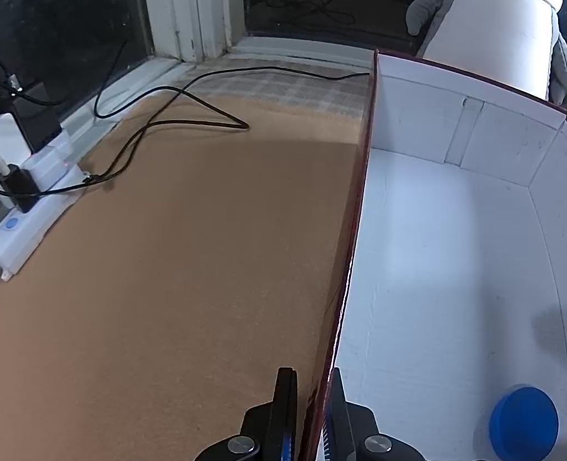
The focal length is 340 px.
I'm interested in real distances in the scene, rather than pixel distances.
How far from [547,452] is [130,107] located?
552mm

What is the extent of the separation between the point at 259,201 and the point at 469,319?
7.38 inches

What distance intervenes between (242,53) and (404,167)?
14.60 inches

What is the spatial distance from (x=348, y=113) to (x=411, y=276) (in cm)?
22.8

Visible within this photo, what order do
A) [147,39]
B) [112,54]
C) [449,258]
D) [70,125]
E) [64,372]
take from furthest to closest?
[147,39] → [112,54] → [70,125] → [449,258] → [64,372]

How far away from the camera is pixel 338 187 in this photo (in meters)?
0.292

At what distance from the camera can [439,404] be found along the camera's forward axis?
0.168m

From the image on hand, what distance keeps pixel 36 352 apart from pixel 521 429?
336 mm

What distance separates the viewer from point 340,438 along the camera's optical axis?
7.5cm

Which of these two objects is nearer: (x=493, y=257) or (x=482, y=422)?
(x=482, y=422)

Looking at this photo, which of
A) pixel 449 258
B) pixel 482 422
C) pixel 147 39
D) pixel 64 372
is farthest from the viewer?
pixel 147 39

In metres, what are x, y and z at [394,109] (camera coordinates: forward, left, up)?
(0.293, -0.099, 0.115)

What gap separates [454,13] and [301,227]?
0.307m

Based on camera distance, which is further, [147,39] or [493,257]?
[147,39]

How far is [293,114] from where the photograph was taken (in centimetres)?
37.9

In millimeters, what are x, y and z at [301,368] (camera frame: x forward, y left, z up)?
(189, -10, -81)

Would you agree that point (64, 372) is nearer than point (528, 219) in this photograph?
Yes

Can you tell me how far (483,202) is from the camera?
281mm

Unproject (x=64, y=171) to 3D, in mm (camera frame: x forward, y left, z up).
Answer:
(286, 216, 67)

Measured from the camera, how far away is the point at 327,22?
509mm

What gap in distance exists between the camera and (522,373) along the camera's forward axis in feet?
0.573

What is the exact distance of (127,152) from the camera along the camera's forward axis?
34.5cm

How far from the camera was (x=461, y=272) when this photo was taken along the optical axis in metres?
0.230
